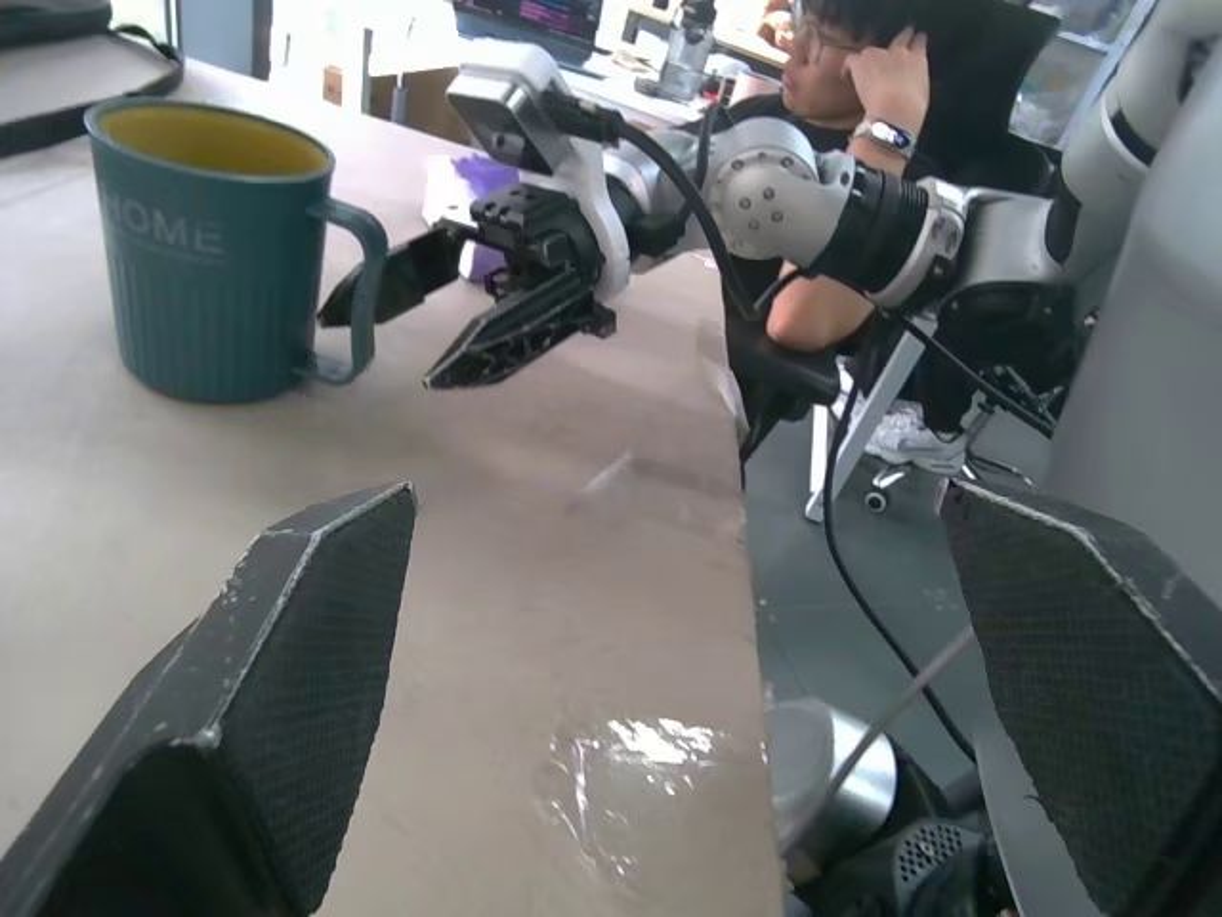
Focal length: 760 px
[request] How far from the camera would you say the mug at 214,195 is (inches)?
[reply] 10.1
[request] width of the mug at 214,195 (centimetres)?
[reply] 9.8
